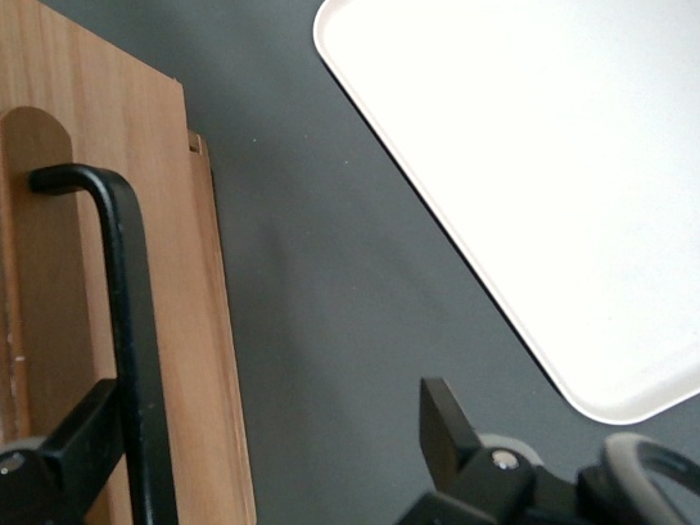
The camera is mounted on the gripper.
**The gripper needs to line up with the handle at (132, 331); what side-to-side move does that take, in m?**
Looks like 0.036 m to the left.

